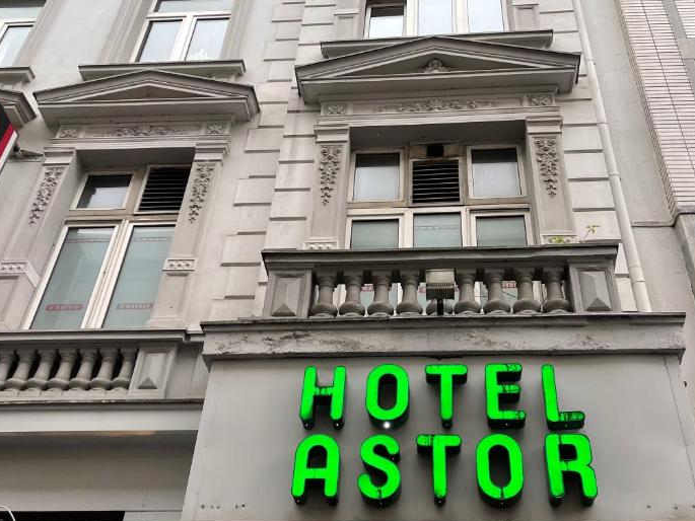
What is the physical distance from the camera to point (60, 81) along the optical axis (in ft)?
36.3

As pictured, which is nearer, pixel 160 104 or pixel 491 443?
pixel 491 443

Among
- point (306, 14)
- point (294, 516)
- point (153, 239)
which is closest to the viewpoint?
point (294, 516)

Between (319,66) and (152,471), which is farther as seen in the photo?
(319,66)

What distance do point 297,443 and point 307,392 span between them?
44 cm

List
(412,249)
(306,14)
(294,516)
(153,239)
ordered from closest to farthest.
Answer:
(294,516)
(412,249)
(153,239)
(306,14)

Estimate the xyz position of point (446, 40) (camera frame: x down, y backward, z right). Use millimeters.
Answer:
(-3158, -9657, 1430)

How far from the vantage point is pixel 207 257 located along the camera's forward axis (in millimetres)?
8522

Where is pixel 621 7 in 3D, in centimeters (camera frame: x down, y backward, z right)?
(-404, -1063, 438)

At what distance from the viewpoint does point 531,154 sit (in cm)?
867

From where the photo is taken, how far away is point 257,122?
996cm

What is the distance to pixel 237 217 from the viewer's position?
8.90 m

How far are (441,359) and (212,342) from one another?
2190 millimetres

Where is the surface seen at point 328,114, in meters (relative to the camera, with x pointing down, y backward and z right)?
(-2.07, -9.62, -0.27)

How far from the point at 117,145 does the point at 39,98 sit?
4.73 feet

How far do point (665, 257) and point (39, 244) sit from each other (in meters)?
7.87

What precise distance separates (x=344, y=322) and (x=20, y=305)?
4.43 m

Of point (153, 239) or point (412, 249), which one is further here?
point (153, 239)

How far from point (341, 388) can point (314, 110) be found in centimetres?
510

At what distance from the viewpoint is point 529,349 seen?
6054 millimetres

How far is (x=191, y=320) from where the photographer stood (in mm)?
7883

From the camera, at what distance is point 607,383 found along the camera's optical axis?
5.86 m

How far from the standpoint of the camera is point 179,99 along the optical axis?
32.8 feet
